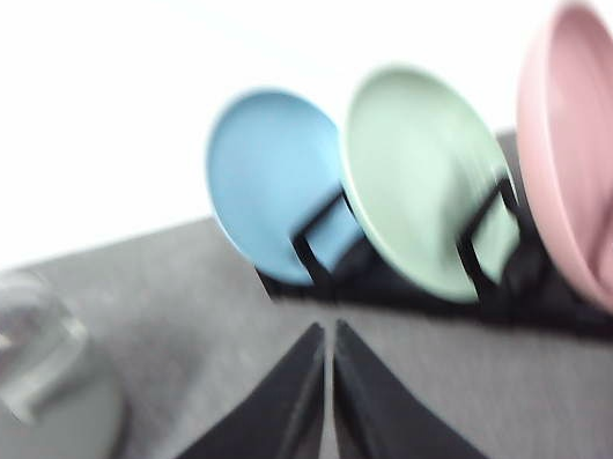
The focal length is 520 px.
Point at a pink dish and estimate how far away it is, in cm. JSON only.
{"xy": [583, 146], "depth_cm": 37.7}
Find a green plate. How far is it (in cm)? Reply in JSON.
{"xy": [423, 162], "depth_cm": 45.8}
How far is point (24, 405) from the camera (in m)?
0.337
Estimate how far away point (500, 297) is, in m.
0.394
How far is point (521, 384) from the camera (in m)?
0.345
